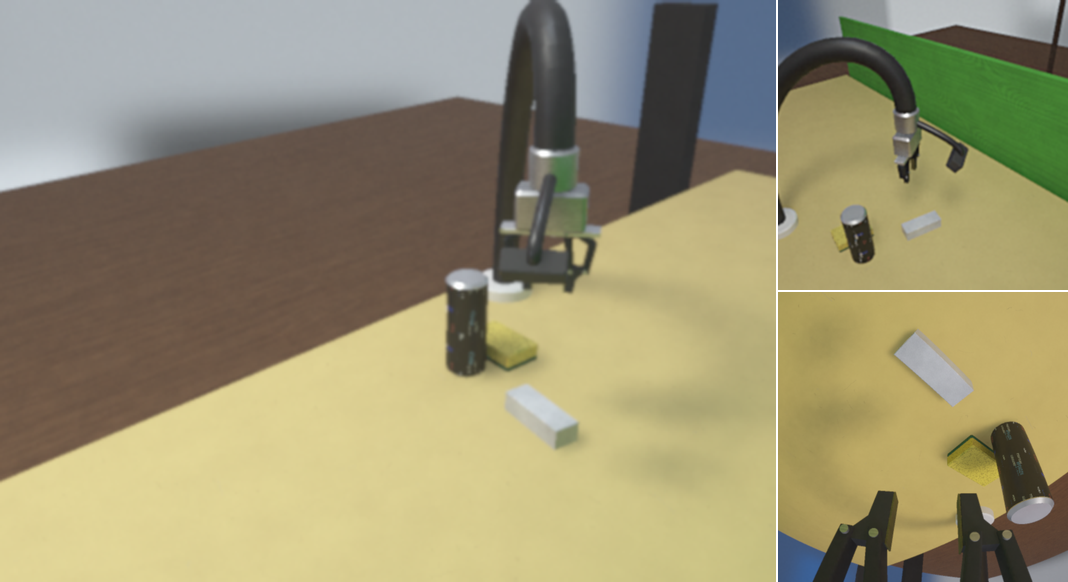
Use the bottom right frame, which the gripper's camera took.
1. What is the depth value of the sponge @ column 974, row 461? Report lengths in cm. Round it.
28cm
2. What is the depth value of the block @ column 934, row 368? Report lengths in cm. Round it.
20cm
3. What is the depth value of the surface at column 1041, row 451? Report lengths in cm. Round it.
29cm
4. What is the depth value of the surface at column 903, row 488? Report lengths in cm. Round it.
39cm
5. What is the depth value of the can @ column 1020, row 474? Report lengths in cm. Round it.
19cm
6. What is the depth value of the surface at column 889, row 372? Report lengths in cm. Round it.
24cm
